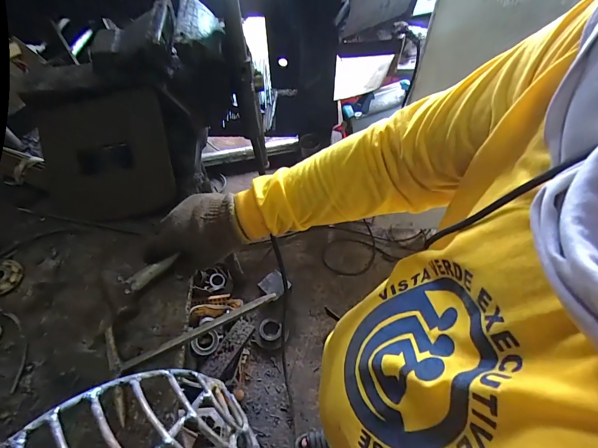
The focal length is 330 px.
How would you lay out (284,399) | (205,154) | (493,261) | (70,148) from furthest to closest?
(205,154) → (284,399) → (70,148) → (493,261)

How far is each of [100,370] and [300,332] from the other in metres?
0.94

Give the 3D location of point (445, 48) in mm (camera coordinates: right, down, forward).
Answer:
(478, -574, 1084)

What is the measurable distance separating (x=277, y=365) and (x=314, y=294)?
30.9cm

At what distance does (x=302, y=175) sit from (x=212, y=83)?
0.23 metres

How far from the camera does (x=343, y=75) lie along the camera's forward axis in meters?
1.26

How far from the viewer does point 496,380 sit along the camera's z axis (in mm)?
180

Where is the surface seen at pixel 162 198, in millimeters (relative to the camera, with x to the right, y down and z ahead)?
(-212, -40, 517)

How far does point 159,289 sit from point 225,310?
734mm

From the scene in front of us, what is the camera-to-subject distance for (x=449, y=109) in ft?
0.97

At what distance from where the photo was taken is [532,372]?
0.565ft

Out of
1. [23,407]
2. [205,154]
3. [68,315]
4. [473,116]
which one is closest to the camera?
[473,116]

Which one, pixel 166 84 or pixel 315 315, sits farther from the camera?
pixel 315 315

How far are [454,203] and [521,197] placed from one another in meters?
0.12

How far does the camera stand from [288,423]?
1.13 meters

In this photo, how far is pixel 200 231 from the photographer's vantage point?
1.371ft

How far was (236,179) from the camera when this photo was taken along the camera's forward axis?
164.3 centimetres

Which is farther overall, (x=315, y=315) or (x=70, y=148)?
(x=315, y=315)

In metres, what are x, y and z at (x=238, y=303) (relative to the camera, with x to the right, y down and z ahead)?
(-0.219, 0.287, 1.200)

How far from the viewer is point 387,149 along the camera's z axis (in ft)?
1.13

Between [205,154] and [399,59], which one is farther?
[205,154]

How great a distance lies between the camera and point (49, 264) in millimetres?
498

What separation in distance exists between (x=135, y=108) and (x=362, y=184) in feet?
1.11
